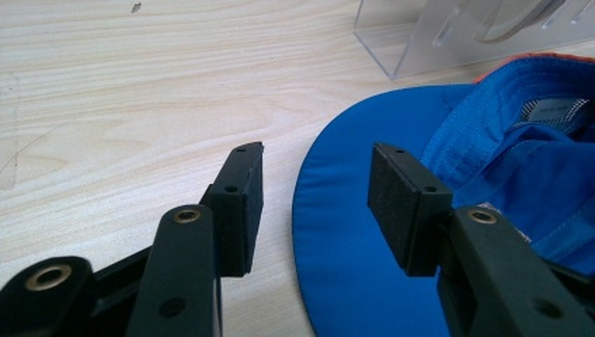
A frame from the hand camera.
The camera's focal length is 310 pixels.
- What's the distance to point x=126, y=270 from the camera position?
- 0.066 m, roughly.
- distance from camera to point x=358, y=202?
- Looks like 0.158 m.
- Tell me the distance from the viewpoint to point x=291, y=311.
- Roughly 0.140 m from the viewpoint.
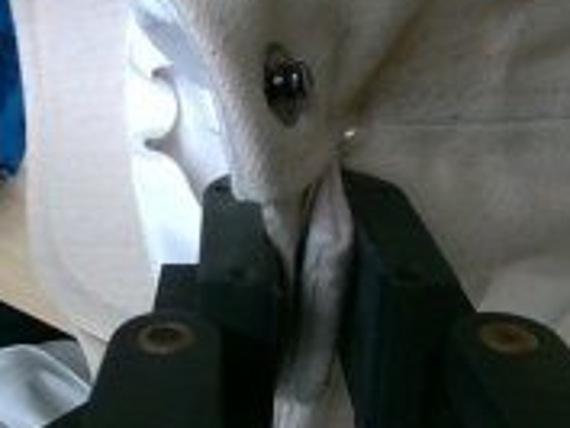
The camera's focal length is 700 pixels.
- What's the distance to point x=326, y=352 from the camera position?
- 0.092 m, roughly.
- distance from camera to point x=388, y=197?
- Looks like 0.097 m.
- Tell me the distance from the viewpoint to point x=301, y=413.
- Roughly 0.095 m from the viewpoint.
